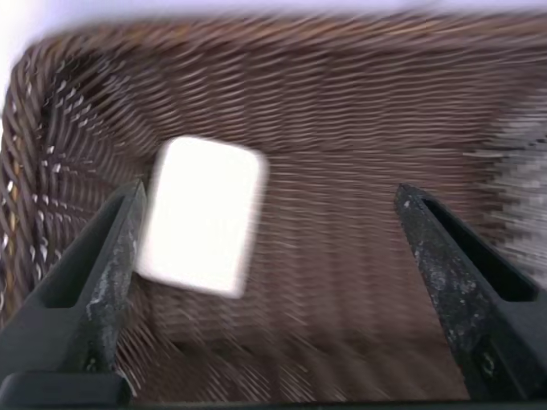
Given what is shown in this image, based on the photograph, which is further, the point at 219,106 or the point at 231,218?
the point at 231,218

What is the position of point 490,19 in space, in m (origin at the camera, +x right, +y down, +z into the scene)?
(0.105, -0.090, 0.187)

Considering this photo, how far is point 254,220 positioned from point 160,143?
85 millimetres

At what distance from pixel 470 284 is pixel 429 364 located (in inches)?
7.44

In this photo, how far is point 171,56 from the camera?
181 mm

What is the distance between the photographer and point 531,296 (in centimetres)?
8.4

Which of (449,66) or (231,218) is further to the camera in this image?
(231,218)

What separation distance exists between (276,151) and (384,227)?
93 millimetres

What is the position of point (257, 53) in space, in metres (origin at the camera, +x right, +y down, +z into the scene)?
(-0.008, -0.076, 0.184)

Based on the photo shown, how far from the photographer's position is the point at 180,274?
247mm

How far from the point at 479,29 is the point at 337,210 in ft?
0.43

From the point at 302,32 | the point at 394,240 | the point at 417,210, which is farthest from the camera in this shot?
the point at 394,240

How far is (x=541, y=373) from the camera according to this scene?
2.62 inches

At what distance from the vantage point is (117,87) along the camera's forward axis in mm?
196

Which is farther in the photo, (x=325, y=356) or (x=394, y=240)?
(x=394, y=240)

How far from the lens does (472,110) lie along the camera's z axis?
0.807 feet

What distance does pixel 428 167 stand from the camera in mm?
275

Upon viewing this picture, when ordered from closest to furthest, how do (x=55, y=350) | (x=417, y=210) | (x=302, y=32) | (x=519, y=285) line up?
(x=55, y=350), (x=519, y=285), (x=417, y=210), (x=302, y=32)

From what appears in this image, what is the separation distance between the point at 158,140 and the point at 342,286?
16.1 cm

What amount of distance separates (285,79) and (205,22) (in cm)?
5.2

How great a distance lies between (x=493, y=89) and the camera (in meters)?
0.22

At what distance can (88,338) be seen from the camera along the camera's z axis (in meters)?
0.07

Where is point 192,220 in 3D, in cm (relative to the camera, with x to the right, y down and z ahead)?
(-5.7, 1.1, 25.4)
